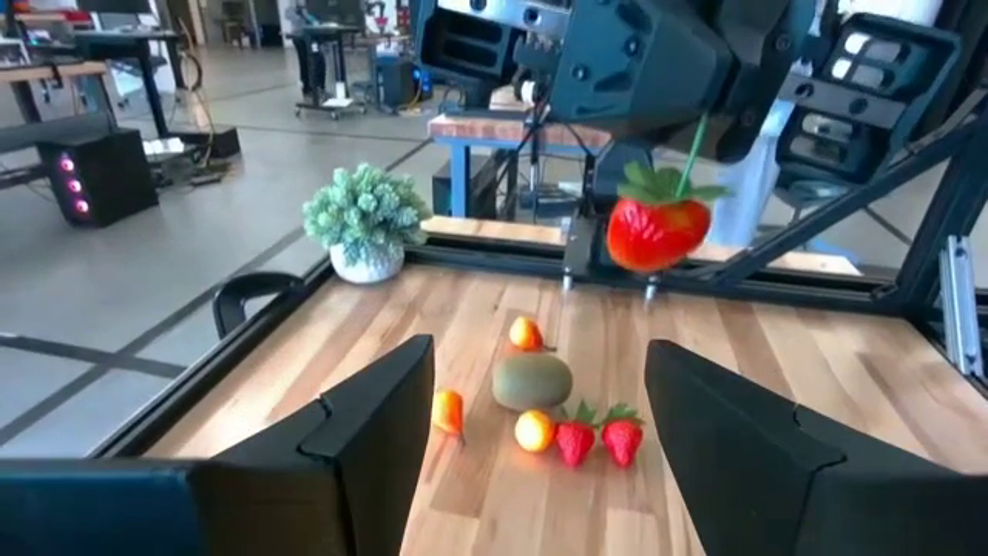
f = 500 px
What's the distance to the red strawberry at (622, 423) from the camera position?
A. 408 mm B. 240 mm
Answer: A
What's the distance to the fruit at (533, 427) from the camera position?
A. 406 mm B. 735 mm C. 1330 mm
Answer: A
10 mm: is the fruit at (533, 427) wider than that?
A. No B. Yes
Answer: B
